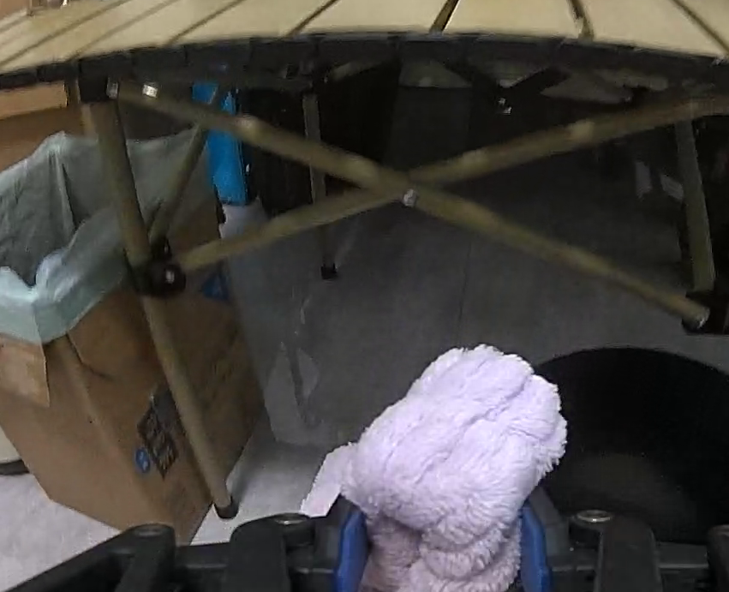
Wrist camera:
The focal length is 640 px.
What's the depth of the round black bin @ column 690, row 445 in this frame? The camera is 40.5 centimetres from the round black bin @ column 690, row 445.
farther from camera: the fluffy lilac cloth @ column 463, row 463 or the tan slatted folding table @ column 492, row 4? The tan slatted folding table, it's more distant.
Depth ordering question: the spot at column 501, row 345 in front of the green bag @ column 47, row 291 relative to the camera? No
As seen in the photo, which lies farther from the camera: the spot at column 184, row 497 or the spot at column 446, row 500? The spot at column 184, row 497 lies farther out.
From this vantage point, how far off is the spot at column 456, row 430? Roughly 12.8 centimetres.
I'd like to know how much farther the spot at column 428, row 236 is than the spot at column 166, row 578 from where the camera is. Depth difference is 94.7 centimetres.
